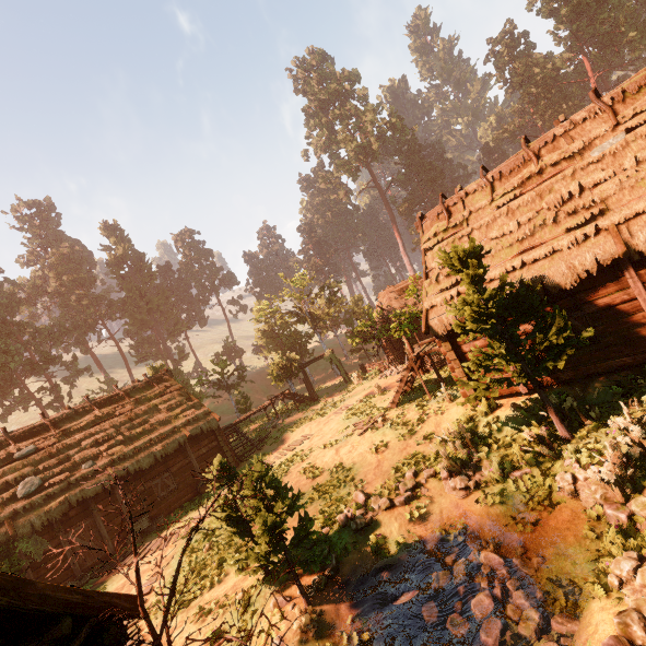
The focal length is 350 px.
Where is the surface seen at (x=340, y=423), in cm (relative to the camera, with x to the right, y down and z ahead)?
(101, 579, 2026)

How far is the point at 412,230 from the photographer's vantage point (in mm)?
63271

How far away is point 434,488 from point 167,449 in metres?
15.1

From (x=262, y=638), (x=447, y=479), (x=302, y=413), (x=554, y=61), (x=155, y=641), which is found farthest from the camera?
(x=554, y=61)

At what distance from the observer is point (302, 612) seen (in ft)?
27.4

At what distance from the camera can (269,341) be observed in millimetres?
52180

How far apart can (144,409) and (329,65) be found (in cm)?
6656

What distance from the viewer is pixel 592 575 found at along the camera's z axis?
653cm

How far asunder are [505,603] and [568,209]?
10607 mm

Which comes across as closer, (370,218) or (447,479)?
(447,479)

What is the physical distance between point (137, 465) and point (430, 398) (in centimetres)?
1550

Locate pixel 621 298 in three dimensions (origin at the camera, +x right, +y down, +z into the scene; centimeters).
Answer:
(845, -69, 991)

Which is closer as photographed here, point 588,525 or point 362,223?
point 588,525

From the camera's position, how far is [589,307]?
1043 centimetres

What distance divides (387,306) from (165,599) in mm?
24152

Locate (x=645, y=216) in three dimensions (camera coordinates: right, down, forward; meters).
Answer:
(8.44, -2.78, 9.14)

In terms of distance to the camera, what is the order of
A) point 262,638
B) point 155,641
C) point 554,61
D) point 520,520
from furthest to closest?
point 554,61 > point 520,520 > point 262,638 > point 155,641

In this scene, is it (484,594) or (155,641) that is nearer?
(155,641)

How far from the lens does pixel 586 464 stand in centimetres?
866

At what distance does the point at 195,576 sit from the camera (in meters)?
11.8

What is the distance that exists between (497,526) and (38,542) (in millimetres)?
18702

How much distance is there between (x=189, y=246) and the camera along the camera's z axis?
65489mm

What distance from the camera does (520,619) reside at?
6565 mm
